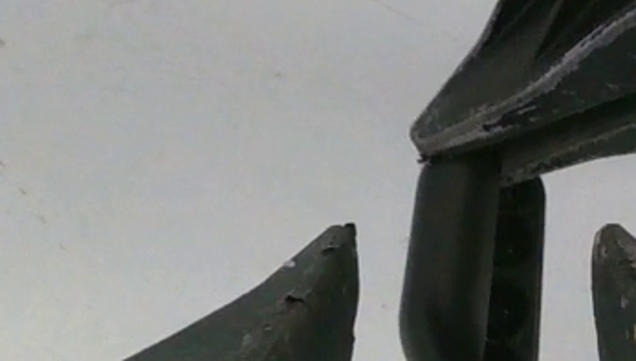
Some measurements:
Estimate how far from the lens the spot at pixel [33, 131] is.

about 39.0 cm

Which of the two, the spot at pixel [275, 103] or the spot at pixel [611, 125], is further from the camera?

the spot at pixel [275, 103]

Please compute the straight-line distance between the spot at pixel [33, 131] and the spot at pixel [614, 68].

about 30.9 cm

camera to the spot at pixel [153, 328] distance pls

about 37.8 cm

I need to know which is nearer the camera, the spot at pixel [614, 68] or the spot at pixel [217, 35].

the spot at pixel [614, 68]

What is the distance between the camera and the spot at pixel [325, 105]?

about 42.0 cm

